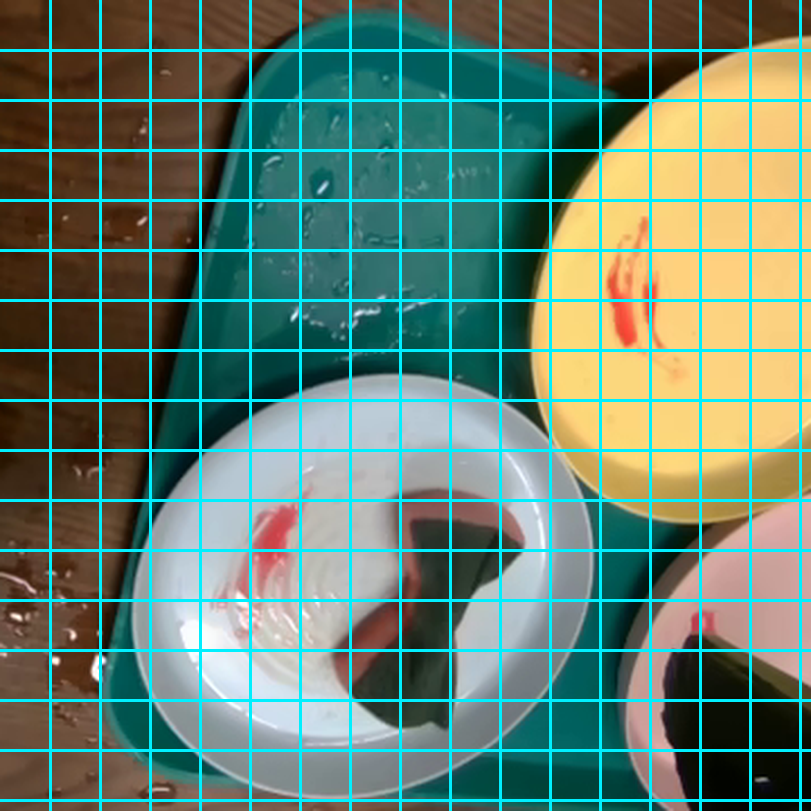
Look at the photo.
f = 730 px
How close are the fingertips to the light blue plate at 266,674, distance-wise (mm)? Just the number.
231
